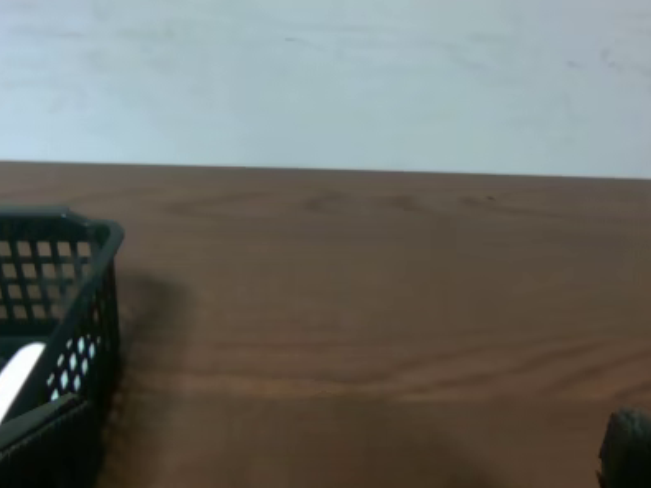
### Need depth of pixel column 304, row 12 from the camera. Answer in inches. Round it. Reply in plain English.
The estimated depth of pixel column 304, row 12 from the camera is 21 inches.

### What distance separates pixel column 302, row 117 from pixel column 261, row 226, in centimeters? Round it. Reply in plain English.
The vector from pixel column 302, row 117 to pixel column 261, row 226 has a length of 16 centimeters.

